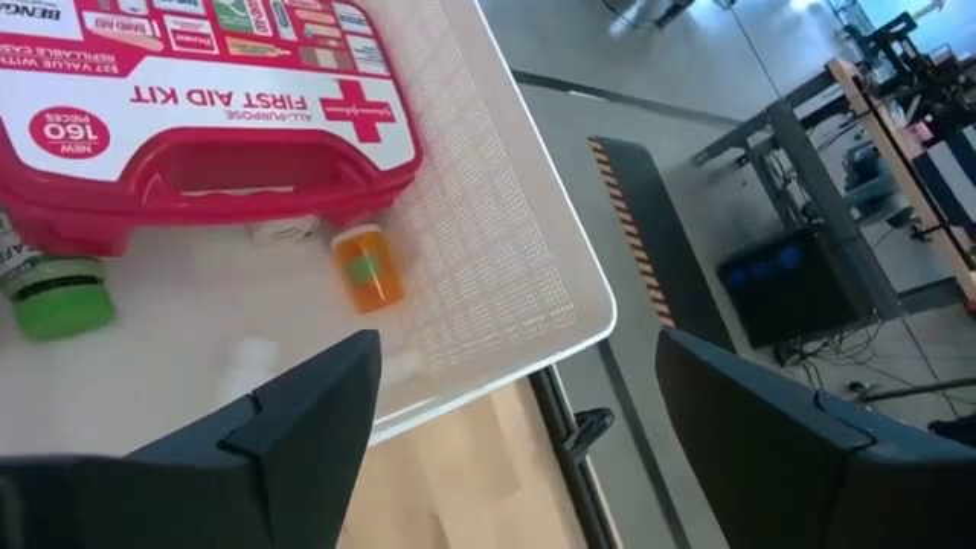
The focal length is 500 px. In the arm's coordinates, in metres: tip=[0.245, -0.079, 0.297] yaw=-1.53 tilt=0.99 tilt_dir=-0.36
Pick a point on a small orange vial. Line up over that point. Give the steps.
Small orange vial: at (363, 267)
Spot straight below the gripper: (270, 489)
Gap right in the picture ≈ 0.024 m
Gap up in the picture ≈ 0.153 m
Picture right, in the arm's axes = (cos(yaw), sin(yaw)) = (cos(-1.53), sin(-1.53)) = (0.041, -0.999)
Picture up, in the arm's axes = (-sin(yaw), cos(yaw)) = (0.999, 0.041)
Move = gap right · picture right + gap up · picture up = 0.024 · (0.041, -0.999) + 0.153 · (0.999, 0.041) = (0.154, -0.018) m
New position = tip + move = (0.245, -0.079) + (0.154, -0.018) = (0.399, -0.097) m
Distance to move = √(0.154² + (-0.018)²) = 0.155 m
Lined up to begin with (within 0.02 m)? 0.155 ≥ 0.02, so no
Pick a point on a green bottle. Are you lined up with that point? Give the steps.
Green bottle: at (61, 298)
Spot straight below the gripper: (270, 489)
Gap right in the picture ≈ -0.142 m
Gap up in the picture ≈ 0.086 m
Picture right, in the arm's axes = (cos(yaw), sin(yaw)) = (cos(-1.53), sin(-1.53)) = (0.041, -0.999)
Picture up, in the arm's axes = (-sin(yaw), cos(yaw)) = (0.999, 0.041)
Move = gap right · picture right + gap up · picture up = -0.142 · (0.041, -0.999) + 0.086 · (0.999, 0.041) = (0.080, 0.145) m
New position = tip + move = (0.245, -0.079) + (0.080, 0.145) = (0.325, 0.066) m
Distance to move = √(0.080² + 0.145²) = 0.166 m
Lined up (within 0.02 m)? 0.166 ≥ 0.02, so no
